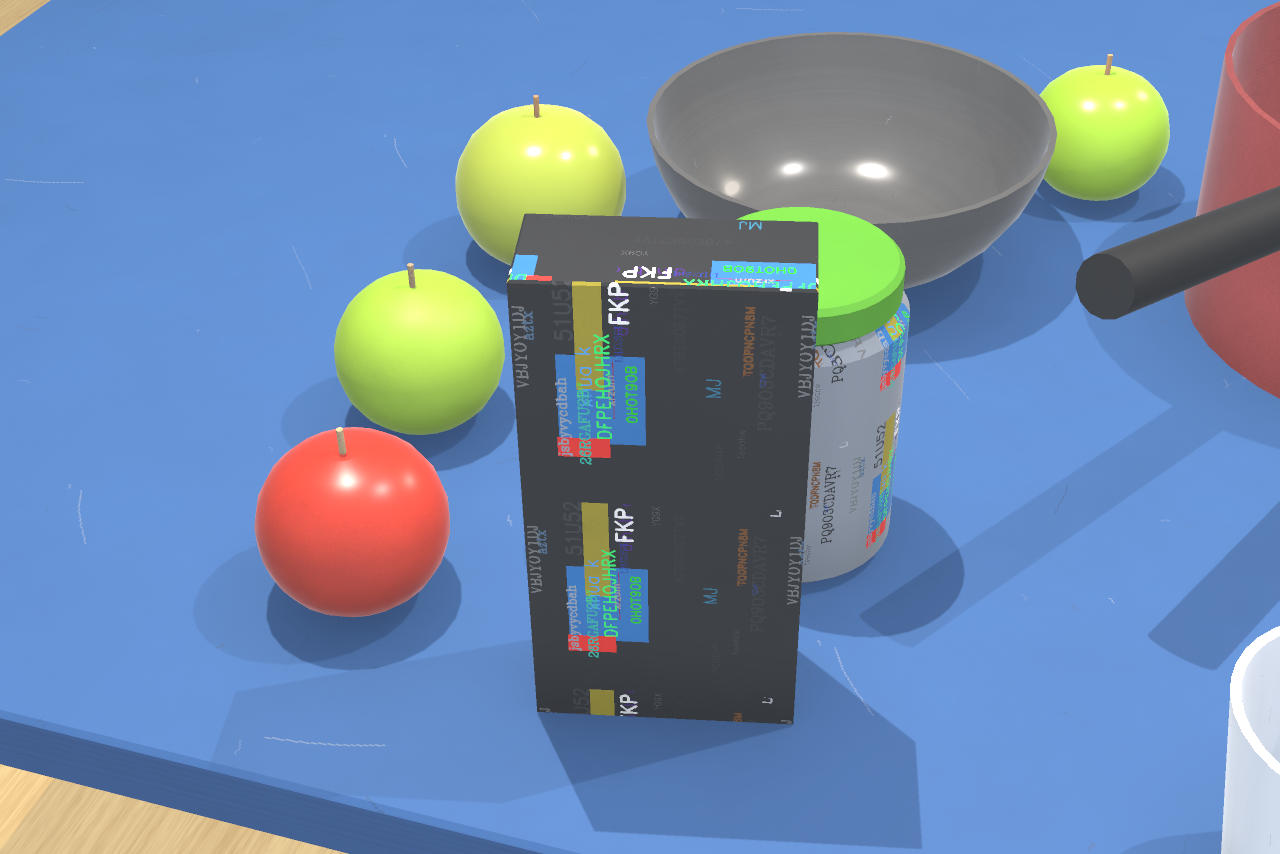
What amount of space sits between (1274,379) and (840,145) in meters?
0.25

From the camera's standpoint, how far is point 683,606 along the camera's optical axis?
559 mm

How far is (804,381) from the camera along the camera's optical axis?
19.71 inches

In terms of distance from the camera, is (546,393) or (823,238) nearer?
(546,393)

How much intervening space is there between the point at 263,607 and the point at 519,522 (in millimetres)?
103

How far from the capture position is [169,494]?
69.1cm

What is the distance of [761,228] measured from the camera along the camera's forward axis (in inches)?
20.00

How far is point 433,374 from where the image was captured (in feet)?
2.23

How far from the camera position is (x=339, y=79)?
0.98 meters

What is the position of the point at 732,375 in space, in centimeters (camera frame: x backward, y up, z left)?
(-50.1, 1.5, -2.7)

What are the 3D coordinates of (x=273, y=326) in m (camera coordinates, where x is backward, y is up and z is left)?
(-0.785, 0.046, 0.166)

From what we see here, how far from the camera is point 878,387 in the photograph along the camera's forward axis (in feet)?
1.95

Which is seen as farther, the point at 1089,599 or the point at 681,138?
the point at 681,138

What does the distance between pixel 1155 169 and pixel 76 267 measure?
52.3 centimetres

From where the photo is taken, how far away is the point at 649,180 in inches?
34.89

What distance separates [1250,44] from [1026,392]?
0.19m
